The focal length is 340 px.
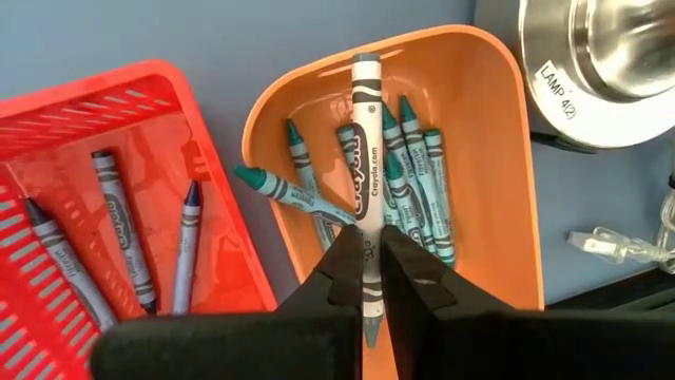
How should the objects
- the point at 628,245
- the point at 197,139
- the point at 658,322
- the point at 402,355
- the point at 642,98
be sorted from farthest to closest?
1. the point at 628,245
2. the point at 642,98
3. the point at 197,139
4. the point at 402,355
5. the point at 658,322

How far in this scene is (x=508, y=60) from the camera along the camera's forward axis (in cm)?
12.0

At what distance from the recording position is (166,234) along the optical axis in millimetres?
173

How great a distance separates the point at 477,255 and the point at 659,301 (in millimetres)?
160

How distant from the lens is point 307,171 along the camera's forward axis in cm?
16.8

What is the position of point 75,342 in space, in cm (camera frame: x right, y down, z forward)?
(-12.6, 7.3, 16.5)

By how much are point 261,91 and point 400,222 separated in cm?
9.7

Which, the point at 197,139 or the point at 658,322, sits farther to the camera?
the point at 197,139

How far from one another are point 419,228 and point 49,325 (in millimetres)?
183

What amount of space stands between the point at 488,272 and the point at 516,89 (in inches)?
3.69

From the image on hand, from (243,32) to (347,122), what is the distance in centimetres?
6.4

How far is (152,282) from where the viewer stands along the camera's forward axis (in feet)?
0.577

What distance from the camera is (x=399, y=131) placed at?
0.172 m

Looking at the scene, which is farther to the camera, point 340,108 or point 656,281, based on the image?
point 656,281

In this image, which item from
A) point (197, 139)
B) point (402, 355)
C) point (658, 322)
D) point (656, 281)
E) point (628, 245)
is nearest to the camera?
point (658, 322)

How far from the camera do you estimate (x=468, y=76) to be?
0.468 ft

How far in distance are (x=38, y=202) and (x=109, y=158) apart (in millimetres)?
41

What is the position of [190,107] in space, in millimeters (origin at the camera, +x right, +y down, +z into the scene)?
(-46, -26, 107)

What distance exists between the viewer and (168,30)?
0.492ft

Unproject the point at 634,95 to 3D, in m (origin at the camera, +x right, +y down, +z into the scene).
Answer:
(0.136, -0.044, 0.156)

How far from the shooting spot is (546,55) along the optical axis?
14.9cm

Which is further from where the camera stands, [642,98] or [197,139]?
[642,98]

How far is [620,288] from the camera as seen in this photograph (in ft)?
0.774
